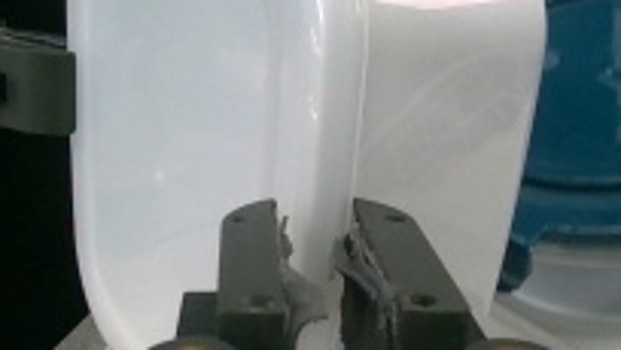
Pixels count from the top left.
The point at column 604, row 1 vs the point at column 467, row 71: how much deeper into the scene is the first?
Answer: 14.6 centimeters.
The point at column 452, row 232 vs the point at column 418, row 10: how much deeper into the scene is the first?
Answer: 3.6 centimeters.
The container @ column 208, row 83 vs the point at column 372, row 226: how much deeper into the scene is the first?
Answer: 4.7 centimeters.
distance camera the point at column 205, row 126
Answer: 14.8 centimeters.
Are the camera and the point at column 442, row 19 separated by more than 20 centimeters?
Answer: No.
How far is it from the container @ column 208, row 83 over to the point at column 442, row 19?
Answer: 5.0 centimeters.
